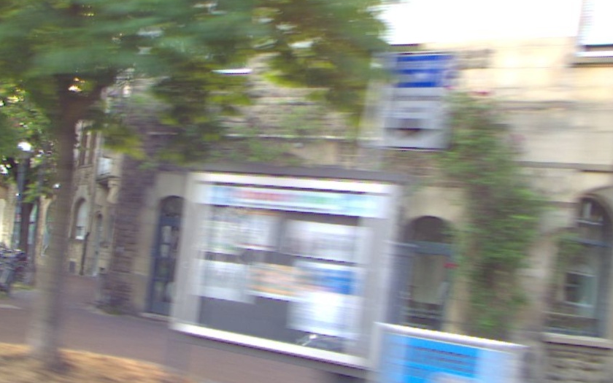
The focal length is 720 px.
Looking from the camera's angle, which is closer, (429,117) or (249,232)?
(249,232)

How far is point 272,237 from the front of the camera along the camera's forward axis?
470 cm

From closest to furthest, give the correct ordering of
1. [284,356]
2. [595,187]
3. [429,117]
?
[284,356] < [429,117] < [595,187]

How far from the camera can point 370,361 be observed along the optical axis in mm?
4309

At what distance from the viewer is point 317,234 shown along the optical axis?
4.57 meters

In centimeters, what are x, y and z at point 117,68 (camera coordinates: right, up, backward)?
(-105, 66, -398)

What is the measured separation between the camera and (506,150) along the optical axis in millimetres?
13333

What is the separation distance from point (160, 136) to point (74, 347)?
6916 mm

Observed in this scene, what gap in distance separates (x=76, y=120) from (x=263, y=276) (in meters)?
3.21

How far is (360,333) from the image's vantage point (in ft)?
14.4

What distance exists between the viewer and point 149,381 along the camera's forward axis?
24.0ft

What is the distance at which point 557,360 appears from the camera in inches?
540

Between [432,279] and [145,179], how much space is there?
7536 mm

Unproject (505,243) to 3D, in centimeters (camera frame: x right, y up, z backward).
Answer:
(327, -87, -1281)

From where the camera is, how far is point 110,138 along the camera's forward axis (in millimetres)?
8546

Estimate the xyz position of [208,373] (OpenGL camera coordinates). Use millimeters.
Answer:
(-1304, -2328, -9394)

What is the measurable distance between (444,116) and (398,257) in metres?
1.77

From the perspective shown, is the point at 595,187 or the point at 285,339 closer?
the point at 285,339

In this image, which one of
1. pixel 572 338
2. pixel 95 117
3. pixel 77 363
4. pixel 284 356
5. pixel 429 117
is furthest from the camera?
pixel 572 338

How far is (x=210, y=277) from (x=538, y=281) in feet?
32.5

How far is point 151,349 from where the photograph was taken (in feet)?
35.9

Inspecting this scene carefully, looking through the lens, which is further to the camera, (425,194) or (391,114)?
(425,194)

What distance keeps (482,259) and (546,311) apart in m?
1.56
